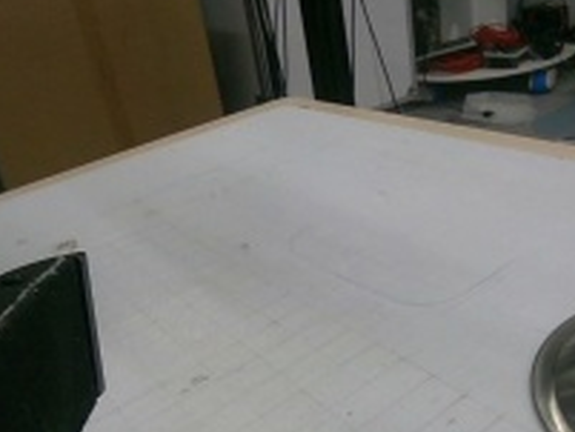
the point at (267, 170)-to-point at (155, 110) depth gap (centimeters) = 146.1
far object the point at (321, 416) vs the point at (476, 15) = point at (476, 15)
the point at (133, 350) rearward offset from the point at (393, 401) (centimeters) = 7.8
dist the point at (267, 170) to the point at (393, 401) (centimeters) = 34.5
